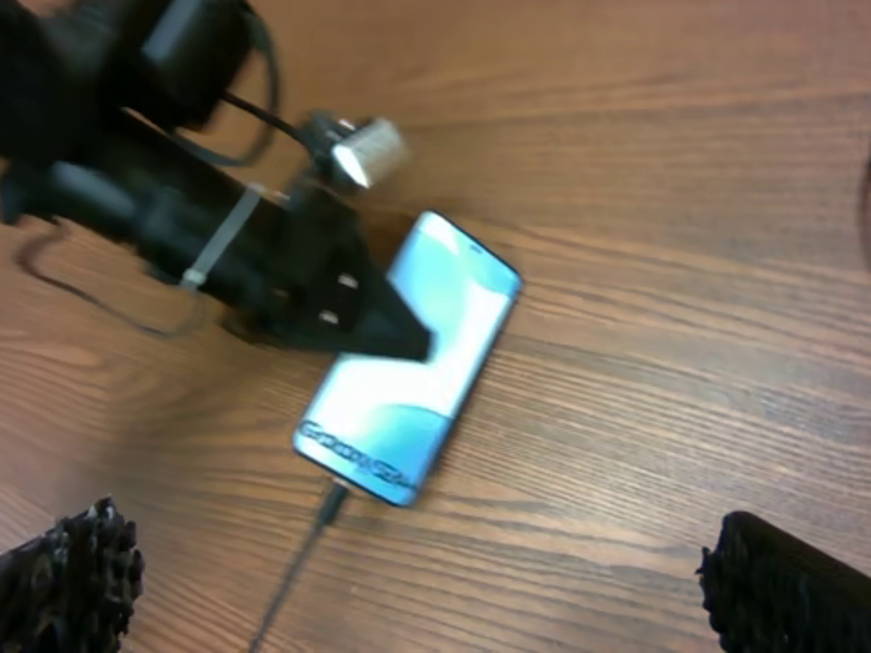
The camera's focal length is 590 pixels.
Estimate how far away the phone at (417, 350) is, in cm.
34.5
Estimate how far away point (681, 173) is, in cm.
35.7
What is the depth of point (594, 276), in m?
0.356
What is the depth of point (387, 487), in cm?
32.0
